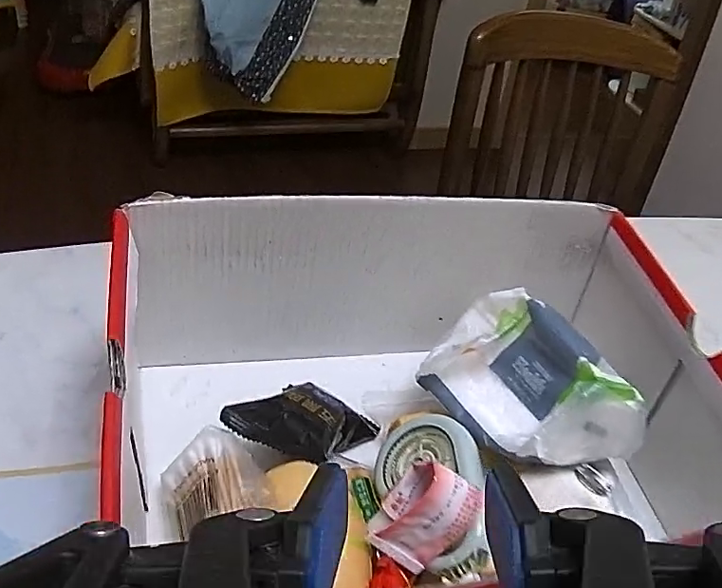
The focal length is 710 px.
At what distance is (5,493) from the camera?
31.6 centimetres

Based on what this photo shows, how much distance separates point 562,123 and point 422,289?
887mm

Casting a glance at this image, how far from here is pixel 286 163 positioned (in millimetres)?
1994

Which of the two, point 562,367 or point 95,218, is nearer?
point 562,367

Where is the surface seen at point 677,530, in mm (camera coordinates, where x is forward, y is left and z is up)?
(339, -168, -127)

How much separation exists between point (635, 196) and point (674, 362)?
1.042 meters

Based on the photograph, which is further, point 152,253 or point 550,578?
point 152,253

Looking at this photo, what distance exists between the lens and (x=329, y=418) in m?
0.335

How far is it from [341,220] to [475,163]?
83.5cm

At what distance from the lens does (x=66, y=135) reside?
79.24 inches

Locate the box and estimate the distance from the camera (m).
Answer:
(368, 268), 0.386 m

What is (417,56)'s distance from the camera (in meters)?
1.959

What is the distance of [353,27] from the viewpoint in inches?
70.14

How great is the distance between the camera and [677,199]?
120.8 centimetres

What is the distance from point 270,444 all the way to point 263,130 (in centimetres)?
170.4

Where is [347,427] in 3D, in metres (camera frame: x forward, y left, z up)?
(0.360, 0.007, -0.068)

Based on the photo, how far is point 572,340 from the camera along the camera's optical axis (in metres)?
0.323

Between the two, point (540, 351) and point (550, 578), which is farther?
point (540, 351)
